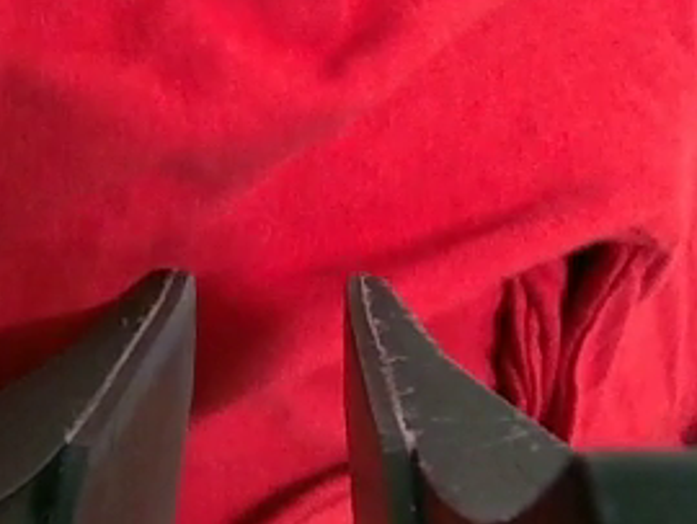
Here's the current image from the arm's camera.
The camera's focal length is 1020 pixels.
How far from the camera would you say the spot at (189,135) is? Report lengths in centimeters.
Looks like 14.0 centimeters.
Tell me the distance from the viewpoint to the spot at (517,241). Report lengths in centimeters.
It's 22.0 centimeters away.
Which one's further back, the spot at (277,424) or the spot at (32,502)?
Farther: the spot at (277,424)
